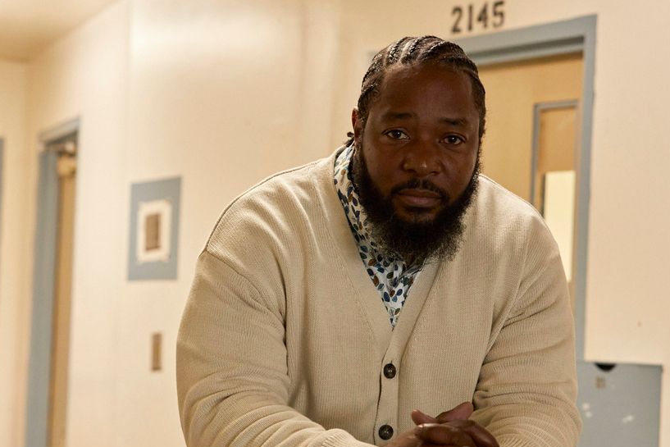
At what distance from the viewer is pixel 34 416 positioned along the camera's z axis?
5.69m

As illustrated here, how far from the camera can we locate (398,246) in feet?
5.03

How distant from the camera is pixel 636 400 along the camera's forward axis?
8.88 feet

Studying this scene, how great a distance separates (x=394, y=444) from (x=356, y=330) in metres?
0.25

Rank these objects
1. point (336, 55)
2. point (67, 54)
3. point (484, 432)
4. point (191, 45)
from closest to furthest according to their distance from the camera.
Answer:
point (484, 432), point (336, 55), point (191, 45), point (67, 54)

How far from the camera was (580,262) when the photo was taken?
9.40 ft

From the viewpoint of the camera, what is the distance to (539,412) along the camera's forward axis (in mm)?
1450

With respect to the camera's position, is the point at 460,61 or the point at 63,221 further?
the point at 63,221

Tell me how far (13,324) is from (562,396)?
4.94 metres

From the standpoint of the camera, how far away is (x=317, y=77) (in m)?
3.77

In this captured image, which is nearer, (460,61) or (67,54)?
(460,61)

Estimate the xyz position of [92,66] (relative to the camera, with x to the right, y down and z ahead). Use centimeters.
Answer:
(-109, -71, 517)

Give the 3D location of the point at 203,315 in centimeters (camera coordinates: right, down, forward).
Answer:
(-17, 12, 144)

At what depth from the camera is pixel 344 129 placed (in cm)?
363

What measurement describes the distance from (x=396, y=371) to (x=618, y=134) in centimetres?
148

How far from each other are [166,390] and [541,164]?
182 cm

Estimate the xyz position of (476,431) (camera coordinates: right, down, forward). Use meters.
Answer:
(0.16, 0.23, 1.29)

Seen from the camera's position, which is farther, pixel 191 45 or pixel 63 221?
pixel 63 221

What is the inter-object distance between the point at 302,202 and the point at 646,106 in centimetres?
143

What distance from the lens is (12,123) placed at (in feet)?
19.8

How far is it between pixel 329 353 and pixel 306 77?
7.87 ft

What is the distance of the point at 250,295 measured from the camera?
1.46 m

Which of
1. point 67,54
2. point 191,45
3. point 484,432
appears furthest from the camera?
point 67,54
